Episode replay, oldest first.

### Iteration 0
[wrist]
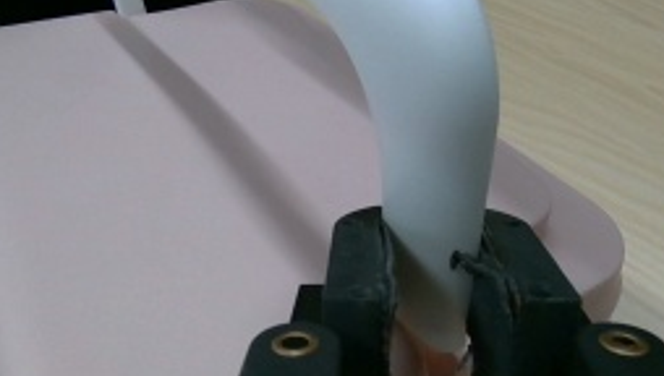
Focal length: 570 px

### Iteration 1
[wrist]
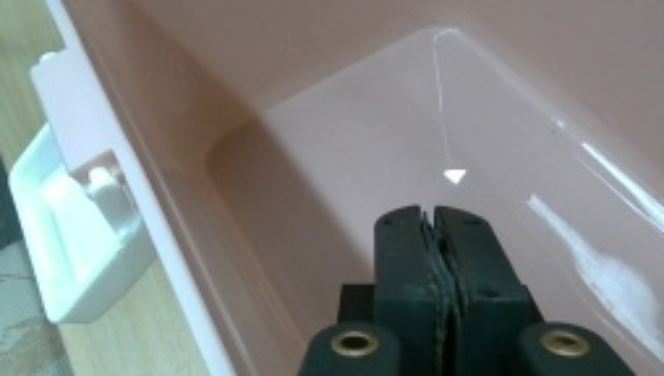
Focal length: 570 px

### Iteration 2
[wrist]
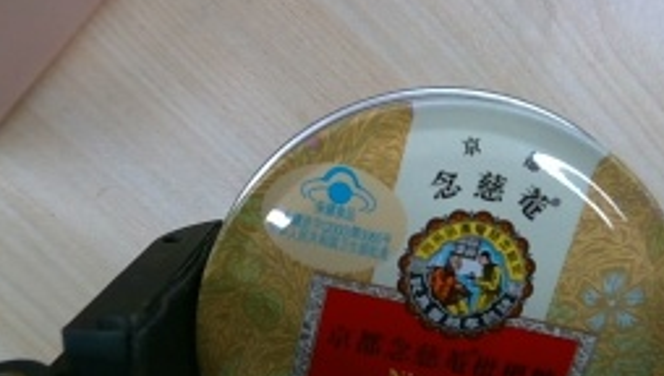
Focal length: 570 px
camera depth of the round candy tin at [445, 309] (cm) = 6.5
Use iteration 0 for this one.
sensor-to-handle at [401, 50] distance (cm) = 7.7
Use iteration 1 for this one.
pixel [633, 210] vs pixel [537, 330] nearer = pixel [537, 330]
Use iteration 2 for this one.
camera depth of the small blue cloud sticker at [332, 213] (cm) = 6.5
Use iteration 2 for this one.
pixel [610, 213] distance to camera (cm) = 6.2
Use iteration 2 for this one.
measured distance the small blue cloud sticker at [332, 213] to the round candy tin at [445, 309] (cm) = 1.7
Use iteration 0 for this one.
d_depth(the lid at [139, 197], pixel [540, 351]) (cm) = 8.3
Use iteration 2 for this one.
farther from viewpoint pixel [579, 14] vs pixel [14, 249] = pixel [14, 249]
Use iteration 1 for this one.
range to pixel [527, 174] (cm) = 22.5
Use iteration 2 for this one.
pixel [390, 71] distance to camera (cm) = 16.5
